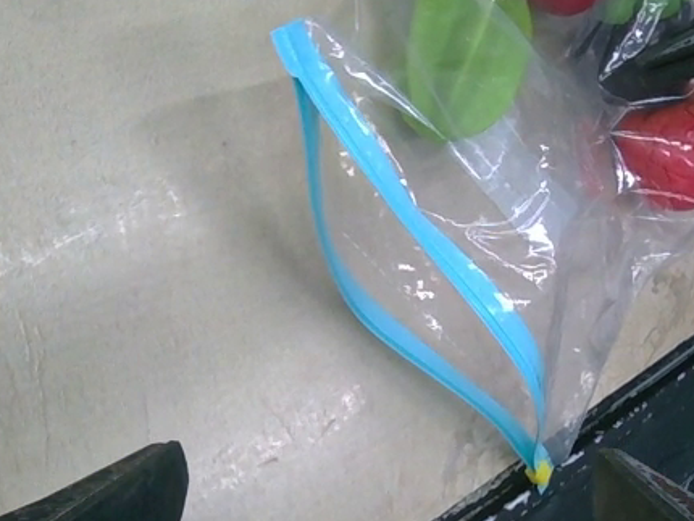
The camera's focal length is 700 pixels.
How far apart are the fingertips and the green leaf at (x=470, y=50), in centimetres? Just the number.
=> 19.8
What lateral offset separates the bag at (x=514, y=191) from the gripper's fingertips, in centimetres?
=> right: 5.5
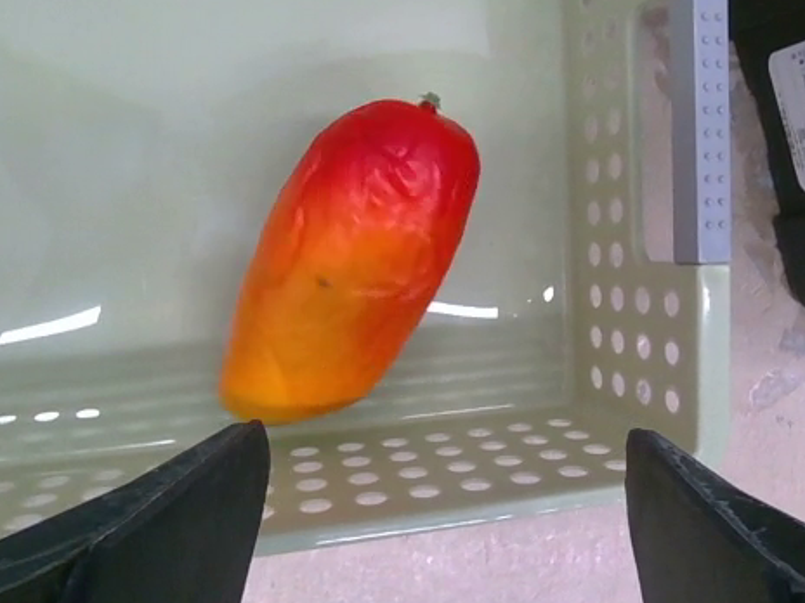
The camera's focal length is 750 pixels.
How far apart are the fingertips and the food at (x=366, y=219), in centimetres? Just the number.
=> 7.5
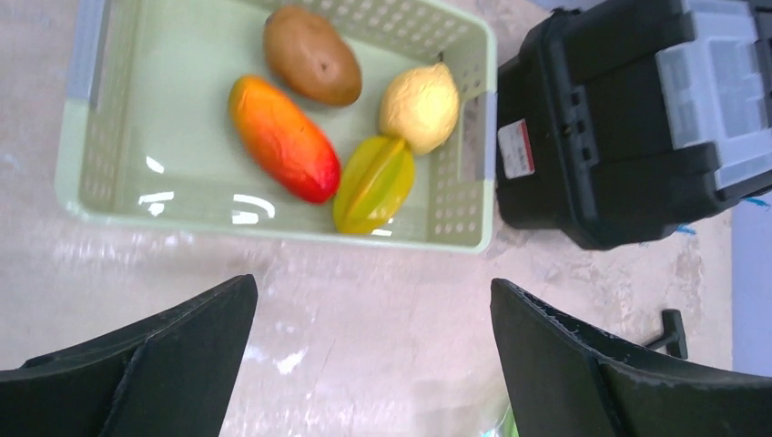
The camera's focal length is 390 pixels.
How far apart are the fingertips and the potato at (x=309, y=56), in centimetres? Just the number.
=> 22.2
